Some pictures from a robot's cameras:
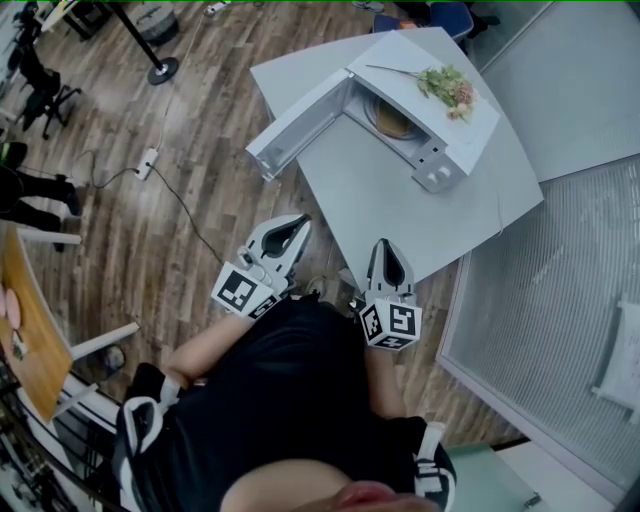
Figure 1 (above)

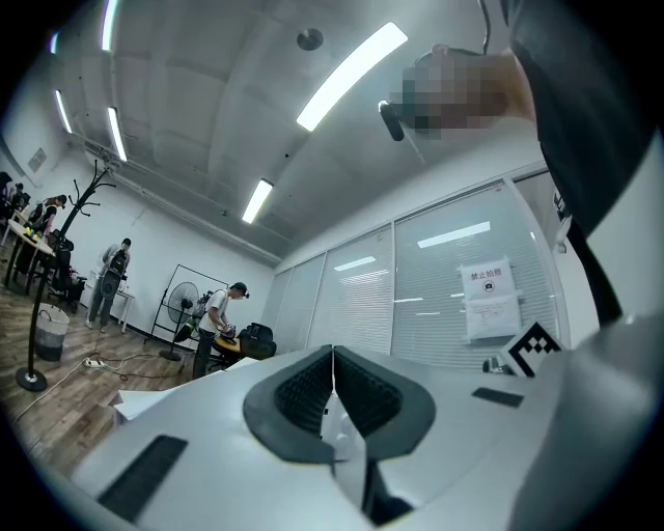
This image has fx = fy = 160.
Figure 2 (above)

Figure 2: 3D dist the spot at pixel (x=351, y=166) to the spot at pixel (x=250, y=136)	1.86 meters
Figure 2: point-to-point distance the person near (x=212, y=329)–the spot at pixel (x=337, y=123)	3.45 meters
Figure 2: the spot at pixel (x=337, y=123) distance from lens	1.78 meters
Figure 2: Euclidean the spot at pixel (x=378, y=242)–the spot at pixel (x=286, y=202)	2.59 meters
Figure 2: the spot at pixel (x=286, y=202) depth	3.38 meters
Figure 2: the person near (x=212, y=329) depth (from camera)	1.84 meters
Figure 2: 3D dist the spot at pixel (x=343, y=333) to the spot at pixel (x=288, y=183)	2.93 meters
